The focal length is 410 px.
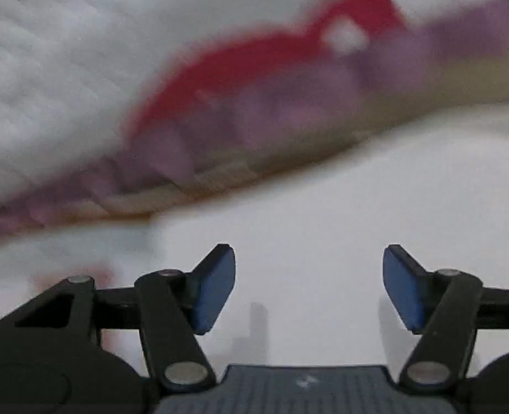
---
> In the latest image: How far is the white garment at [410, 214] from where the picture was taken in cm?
24.6 cm
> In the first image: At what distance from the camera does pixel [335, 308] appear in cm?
21.7 cm
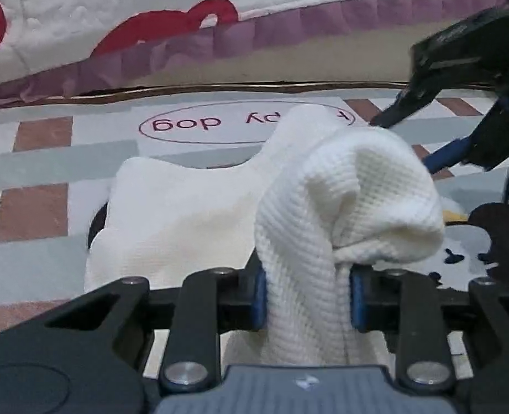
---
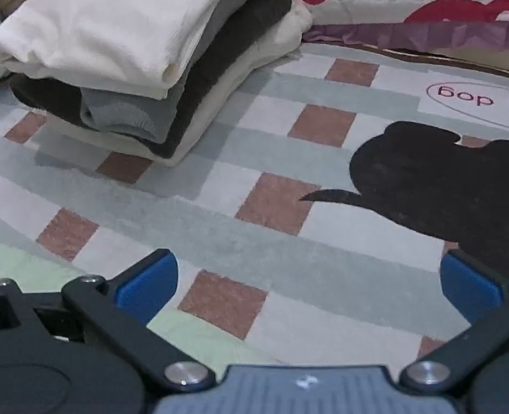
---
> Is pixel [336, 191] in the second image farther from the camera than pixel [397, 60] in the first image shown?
No
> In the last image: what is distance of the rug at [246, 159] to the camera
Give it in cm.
45.9 cm
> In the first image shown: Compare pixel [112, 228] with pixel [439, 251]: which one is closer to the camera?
Pixel [439, 251]
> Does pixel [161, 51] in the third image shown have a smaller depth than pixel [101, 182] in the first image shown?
No
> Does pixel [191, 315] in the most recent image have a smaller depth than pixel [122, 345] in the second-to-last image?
No
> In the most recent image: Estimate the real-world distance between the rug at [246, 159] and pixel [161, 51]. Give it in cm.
16.8 cm
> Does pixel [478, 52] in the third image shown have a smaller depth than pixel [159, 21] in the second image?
No
